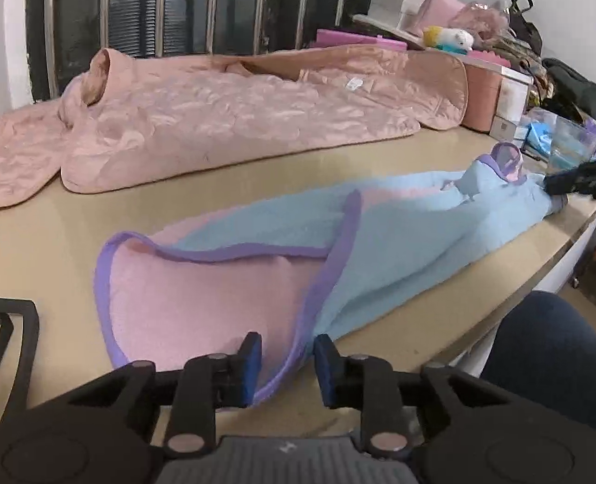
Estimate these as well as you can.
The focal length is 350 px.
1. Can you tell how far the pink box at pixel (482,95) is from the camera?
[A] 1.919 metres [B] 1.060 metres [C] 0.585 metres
[C] 0.585 metres
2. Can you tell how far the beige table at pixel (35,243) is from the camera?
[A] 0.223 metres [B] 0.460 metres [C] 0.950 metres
[A] 0.223 metres
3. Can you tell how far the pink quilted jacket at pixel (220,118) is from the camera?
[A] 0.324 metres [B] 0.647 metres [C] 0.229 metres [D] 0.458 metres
[D] 0.458 metres
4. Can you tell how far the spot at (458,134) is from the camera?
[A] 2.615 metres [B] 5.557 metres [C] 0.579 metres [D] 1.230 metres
[C] 0.579 metres
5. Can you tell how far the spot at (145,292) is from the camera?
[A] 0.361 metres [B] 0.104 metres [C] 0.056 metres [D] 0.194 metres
[D] 0.194 metres
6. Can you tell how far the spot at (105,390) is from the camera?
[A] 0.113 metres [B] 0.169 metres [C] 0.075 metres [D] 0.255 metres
[C] 0.075 metres
